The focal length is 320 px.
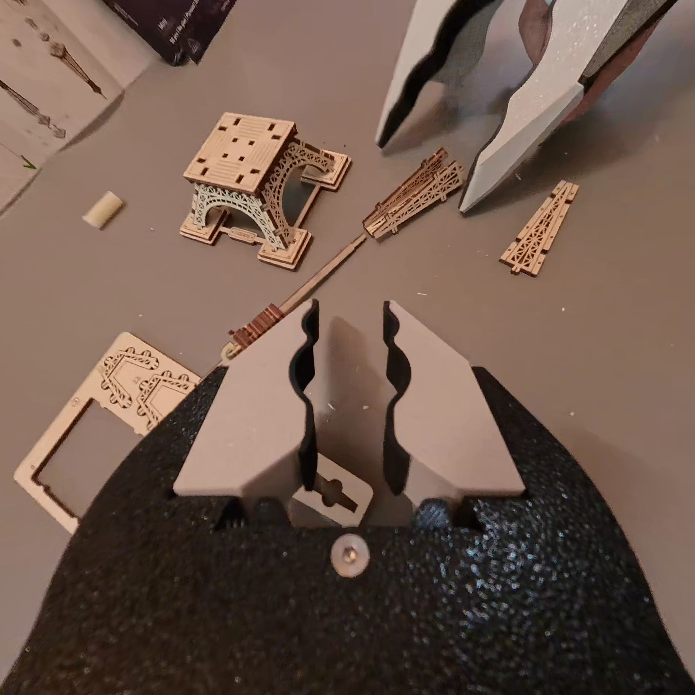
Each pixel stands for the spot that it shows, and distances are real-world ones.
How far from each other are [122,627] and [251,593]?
0.66 inches

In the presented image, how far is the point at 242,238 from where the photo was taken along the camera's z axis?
18.9 cm

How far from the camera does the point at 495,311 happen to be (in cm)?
15.5

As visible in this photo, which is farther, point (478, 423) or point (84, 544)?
point (478, 423)

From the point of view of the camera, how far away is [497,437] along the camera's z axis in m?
0.074

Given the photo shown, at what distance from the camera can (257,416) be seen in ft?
0.262

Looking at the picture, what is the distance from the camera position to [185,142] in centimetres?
22.7

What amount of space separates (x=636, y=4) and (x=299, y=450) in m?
0.189

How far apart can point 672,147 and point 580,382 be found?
144 millimetres

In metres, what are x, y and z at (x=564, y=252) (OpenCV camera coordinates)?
(0.110, -0.049, 0.158)

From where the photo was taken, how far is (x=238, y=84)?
0.237 metres

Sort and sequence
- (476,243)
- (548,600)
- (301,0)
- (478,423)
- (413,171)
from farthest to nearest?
(301,0)
(413,171)
(476,243)
(478,423)
(548,600)

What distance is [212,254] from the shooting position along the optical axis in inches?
7.63

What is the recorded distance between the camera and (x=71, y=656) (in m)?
0.044

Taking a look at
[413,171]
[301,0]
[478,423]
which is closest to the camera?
[478,423]

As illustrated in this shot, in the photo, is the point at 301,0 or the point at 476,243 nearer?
the point at 476,243

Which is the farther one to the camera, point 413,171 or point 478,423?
point 413,171

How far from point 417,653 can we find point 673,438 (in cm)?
15.0

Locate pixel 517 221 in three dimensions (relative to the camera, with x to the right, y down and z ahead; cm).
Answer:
(9.1, -6.8, 16.7)

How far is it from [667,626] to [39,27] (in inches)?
18.27

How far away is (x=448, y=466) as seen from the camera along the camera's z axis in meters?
0.068

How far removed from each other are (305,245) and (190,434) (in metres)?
0.132

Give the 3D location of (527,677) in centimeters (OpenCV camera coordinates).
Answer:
(2.2, 4.0, 4.0)
